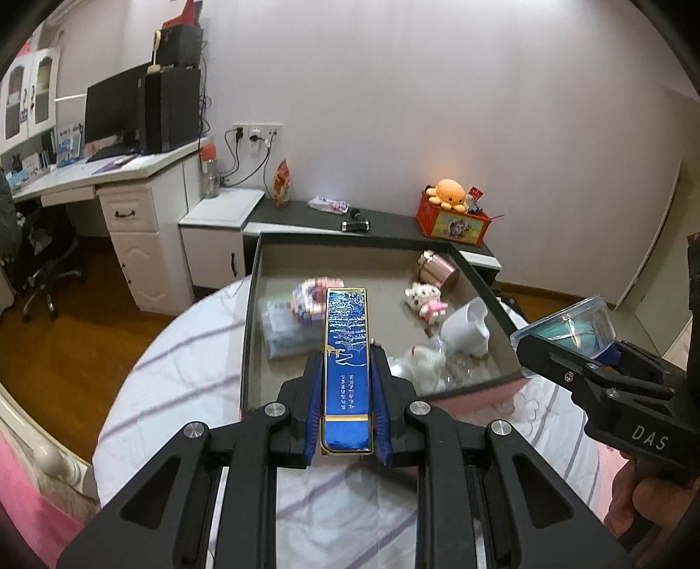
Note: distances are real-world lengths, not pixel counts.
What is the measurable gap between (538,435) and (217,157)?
59.90 inches

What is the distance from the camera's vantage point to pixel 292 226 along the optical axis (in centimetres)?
110.1

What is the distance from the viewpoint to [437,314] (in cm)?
31.1

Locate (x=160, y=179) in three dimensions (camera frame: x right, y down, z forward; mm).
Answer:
(-678, -401, 769)

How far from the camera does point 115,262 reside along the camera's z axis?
1.31 m

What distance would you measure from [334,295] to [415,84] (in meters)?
1.28

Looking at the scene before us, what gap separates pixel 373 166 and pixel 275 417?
1.32m

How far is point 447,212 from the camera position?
113.7cm

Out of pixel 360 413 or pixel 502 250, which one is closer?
pixel 360 413

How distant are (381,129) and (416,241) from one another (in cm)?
99.4

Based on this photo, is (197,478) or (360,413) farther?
(360,413)

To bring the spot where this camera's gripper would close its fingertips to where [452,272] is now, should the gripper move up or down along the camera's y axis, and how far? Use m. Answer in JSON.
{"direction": "up", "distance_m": 0.056}

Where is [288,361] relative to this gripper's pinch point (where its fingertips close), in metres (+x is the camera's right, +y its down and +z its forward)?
(-0.054, 0.036, 0.122)

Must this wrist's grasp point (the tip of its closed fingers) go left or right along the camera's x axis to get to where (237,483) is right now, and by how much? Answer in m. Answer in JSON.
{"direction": "left", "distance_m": 0.023}

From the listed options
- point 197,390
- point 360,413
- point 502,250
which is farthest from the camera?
point 502,250

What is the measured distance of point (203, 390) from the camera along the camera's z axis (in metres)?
0.21

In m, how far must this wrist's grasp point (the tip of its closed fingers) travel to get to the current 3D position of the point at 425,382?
0.12

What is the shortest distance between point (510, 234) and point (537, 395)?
1.51 metres

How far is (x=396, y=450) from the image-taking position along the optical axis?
62 millimetres

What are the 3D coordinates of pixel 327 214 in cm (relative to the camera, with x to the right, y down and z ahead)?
(-7.7, -34.1, 121.8)

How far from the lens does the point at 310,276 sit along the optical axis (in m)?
0.36

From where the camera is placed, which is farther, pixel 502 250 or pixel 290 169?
pixel 502 250

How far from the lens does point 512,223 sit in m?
1.39

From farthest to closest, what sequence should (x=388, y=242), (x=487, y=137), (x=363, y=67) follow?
(x=487, y=137), (x=363, y=67), (x=388, y=242)

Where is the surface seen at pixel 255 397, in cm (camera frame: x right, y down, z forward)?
(-7.3, 9.0, 20.1)

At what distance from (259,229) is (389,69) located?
3.075 ft

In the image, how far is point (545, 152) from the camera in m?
1.08
